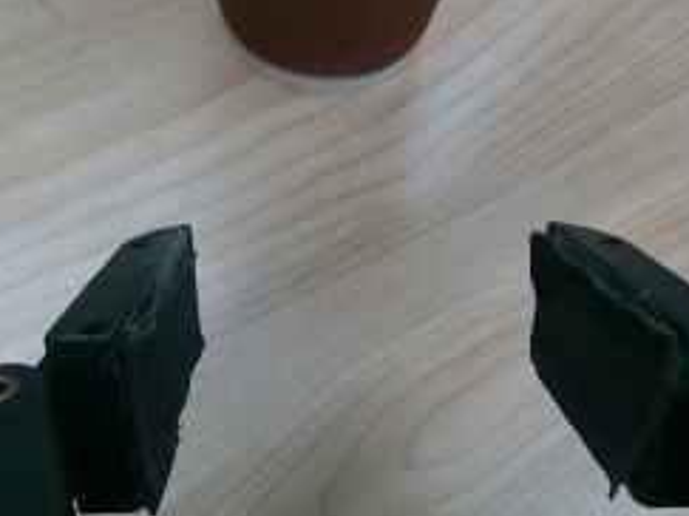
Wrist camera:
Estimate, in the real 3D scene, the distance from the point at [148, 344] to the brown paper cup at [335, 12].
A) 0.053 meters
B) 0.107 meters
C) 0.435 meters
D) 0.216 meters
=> B) 0.107 meters
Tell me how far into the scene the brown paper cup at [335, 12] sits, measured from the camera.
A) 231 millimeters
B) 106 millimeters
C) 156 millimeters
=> C) 156 millimeters
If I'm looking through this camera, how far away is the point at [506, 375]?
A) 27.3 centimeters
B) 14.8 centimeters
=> B) 14.8 centimeters
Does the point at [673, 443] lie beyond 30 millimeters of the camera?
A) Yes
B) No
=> A) Yes
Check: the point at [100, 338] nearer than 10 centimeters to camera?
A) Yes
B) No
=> A) Yes
